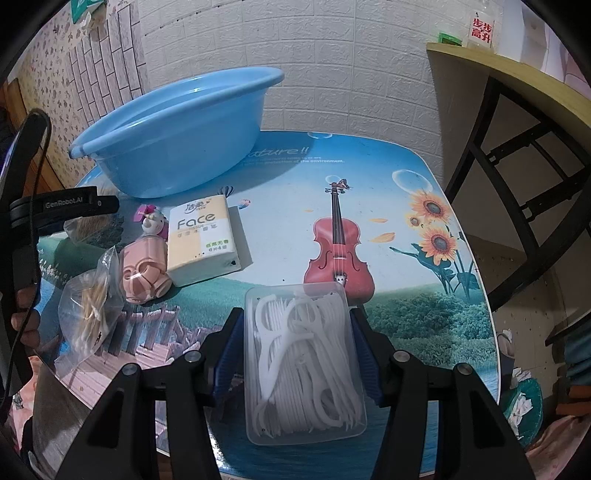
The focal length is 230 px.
The real-world distance between the basin located at (177, 140) and the Face tissue pack located at (201, 240) is approximately 3.0 in.
The direct distance between the pink holder located at (144, 270) and the spot at pixel (270, 307) works out to 3.3 in.
Between the spot at pixel (422, 248) and the pink holder located at (144, 270), the nearer to the camera turns out to be the pink holder located at (144, 270).
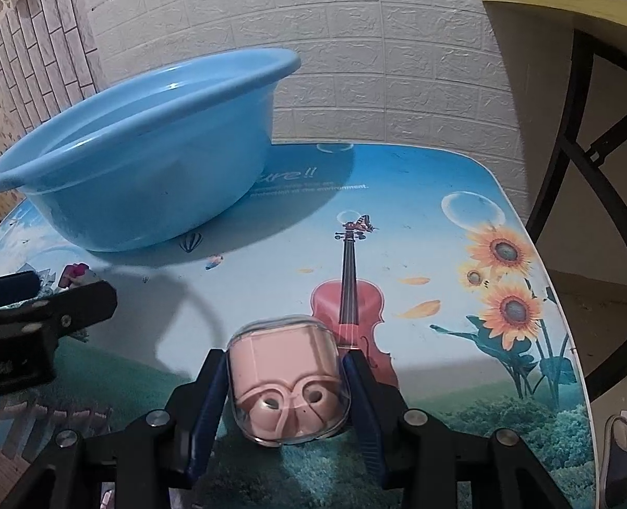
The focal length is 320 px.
The real-world distance between the pink earbud case located at (289, 385) and the white brick wall located at (388, 21) is approximately 24.3 in.
The direct distance between the toy located at (75, 273) and the spot at pixel (478, 134) works out to 27.4 in.
Between the toy located at (75, 273) and the white brick wall located at (388, 21), the nearer to the camera turns out to be the toy.
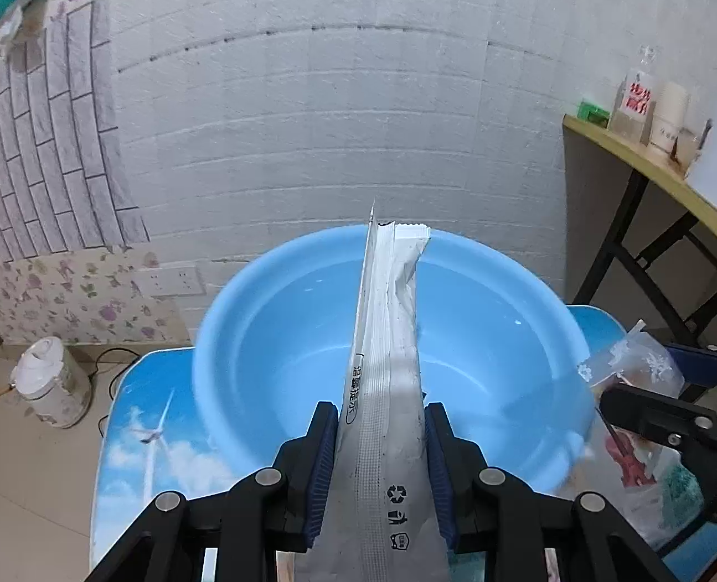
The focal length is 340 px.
The real-world distance between the grey sachet located at (390, 448) and the spot at pixel (593, 237) is approximately 34.8 in.
The direct distance between the spot at pixel (467, 270) and the spot at pixel (619, 486) works out to 9.4 in.
Between the spot at pixel (467, 270) and the spot at pixel (357, 401), the nearer to the camera turns out to be the spot at pixel (357, 401).
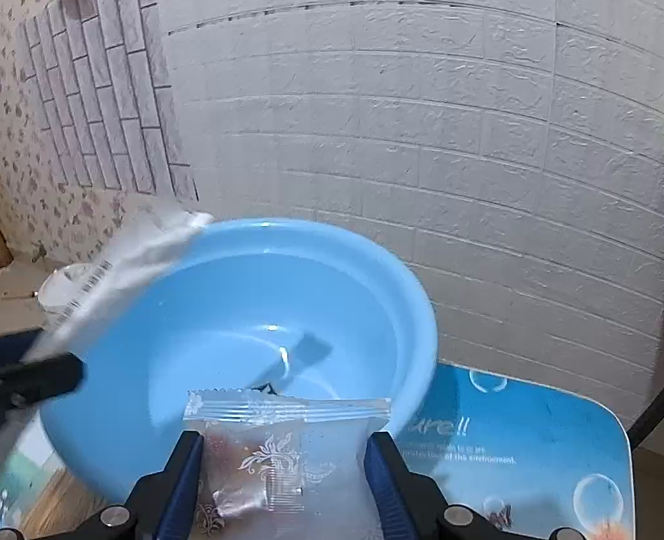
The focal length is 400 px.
The real-world distance between the spot at pixel (520, 100) and the spot at pixel (201, 287) is approximately 19.6 in.
The direct distance between the spot at pixel (235, 303) and the spot at pixel (201, 55) works out to 22.3 in.
Between the spot at pixel (29, 392) and the spot at pixel (235, 303), the nearer to the camera turns out to be the spot at pixel (29, 392).
